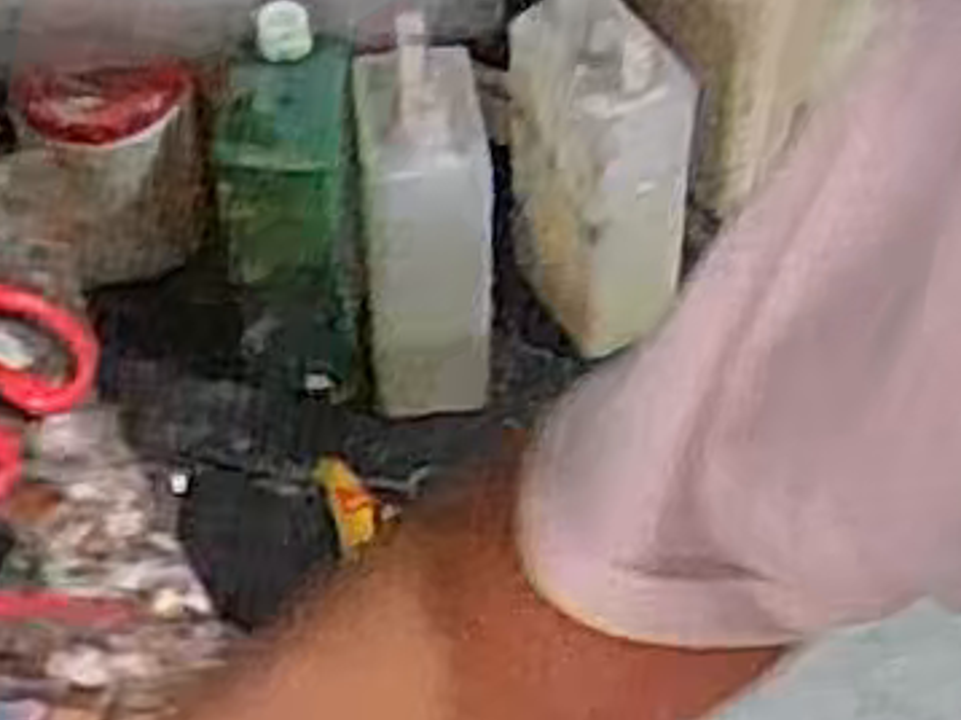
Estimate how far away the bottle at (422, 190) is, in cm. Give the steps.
Edges: (414, 13), (439, 414)
Physical size ~ 21.5 cm
Size in the image = sqrt((439 - 414)**2 + (414 - 13)**2) = 402 px
Focal length ~ 1820 px
Distance = focal length * physical size / size in the image = 1820 * 21.5 / 402 = 97.3 cm
